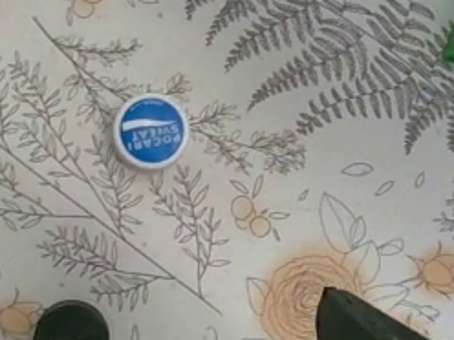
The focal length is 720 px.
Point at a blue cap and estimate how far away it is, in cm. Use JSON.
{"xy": [151, 125], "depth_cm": 27.2}
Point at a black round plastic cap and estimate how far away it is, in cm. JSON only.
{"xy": [72, 339], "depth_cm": 27.5}
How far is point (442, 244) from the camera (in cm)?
29.3
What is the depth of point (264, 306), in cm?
29.0
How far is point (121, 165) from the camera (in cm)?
28.7
